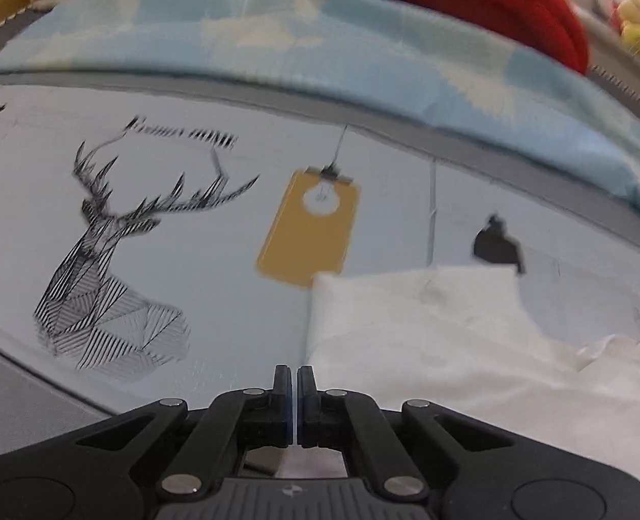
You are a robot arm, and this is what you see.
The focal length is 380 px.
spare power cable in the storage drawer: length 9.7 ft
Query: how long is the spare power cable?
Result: The spare power cable is 9.7 ft long.
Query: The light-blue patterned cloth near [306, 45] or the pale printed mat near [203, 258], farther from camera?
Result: the light-blue patterned cloth
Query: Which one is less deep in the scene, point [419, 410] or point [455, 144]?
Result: point [419, 410]
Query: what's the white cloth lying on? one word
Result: Mat
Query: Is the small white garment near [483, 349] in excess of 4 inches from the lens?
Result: yes
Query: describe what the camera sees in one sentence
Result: A black gripper points at a white cloth lying on a pale surface printed with a geometric deer and a yellow clipboard-like shape, with light-blue patterned fabric and something red behind.
